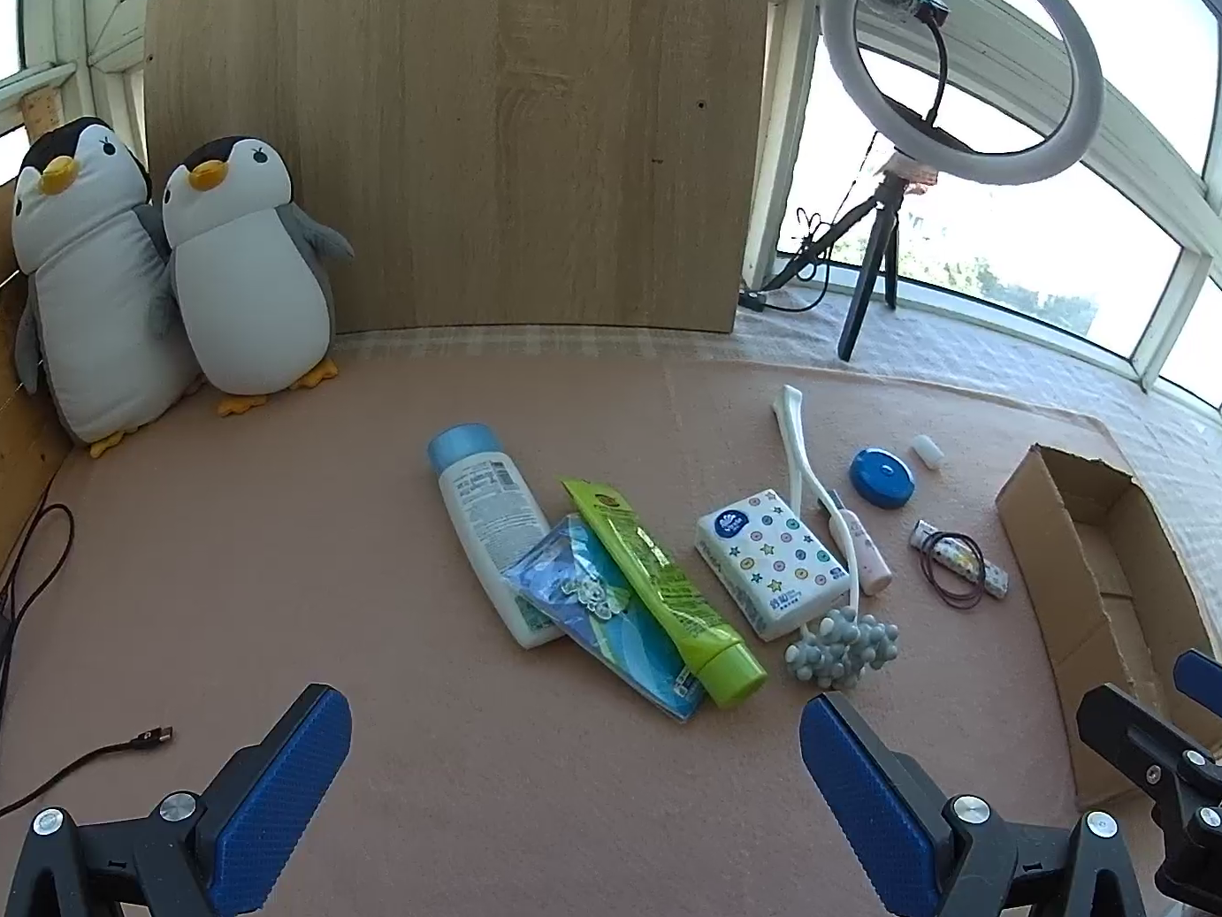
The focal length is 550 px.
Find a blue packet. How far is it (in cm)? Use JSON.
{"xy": [566, 575], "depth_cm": 26.4}
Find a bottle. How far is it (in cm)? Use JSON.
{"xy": [497, 519], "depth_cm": 28.2}
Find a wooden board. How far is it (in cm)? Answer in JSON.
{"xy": [522, 119], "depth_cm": 33.8}
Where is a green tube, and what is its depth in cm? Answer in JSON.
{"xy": [714, 651], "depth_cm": 23.4}
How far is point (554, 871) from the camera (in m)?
0.198
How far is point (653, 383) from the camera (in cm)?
40.8
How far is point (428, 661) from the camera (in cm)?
25.8
